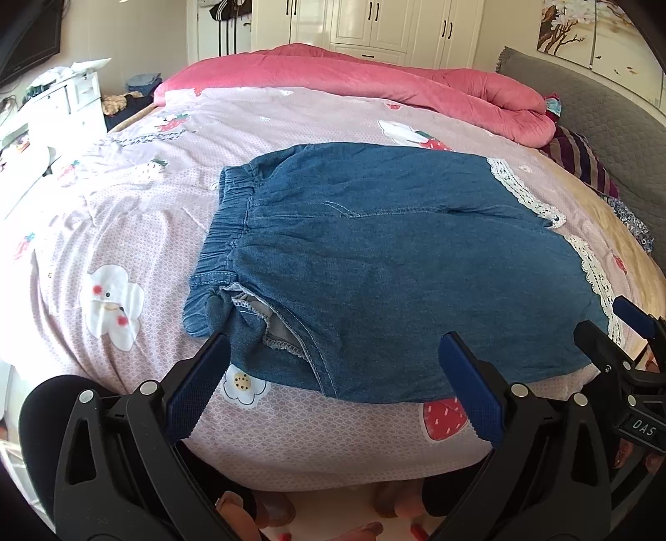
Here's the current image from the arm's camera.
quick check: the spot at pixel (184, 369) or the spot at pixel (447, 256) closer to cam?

the spot at pixel (184, 369)

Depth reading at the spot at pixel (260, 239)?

approx. 20 centimeters

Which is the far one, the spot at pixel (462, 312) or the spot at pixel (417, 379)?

the spot at pixel (462, 312)

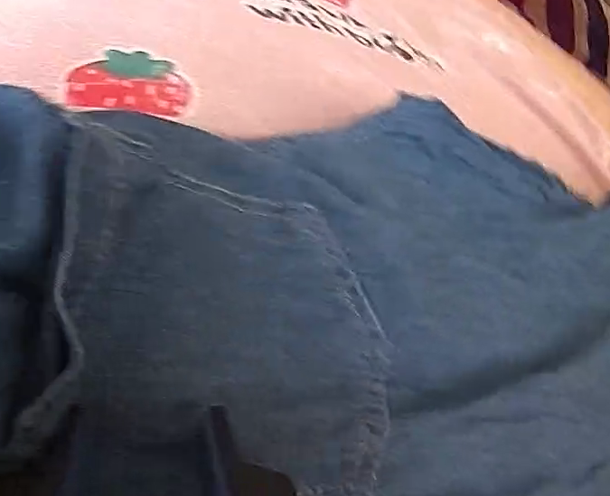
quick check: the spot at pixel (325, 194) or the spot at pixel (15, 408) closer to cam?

the spot at pixel (15, 408)

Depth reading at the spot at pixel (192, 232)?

approx. 13 centimeters

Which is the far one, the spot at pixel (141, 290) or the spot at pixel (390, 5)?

the spot at pixel (390, 5)

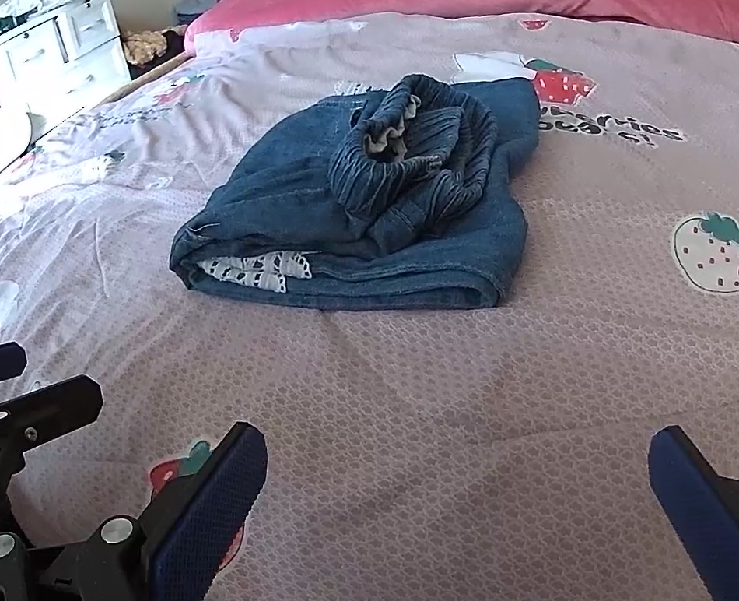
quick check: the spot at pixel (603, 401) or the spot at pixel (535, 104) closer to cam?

the spot at pixel (603, 401)

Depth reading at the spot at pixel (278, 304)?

approx. 24 centimeters

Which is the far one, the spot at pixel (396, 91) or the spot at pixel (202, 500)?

the spot at pixel (396, 91)

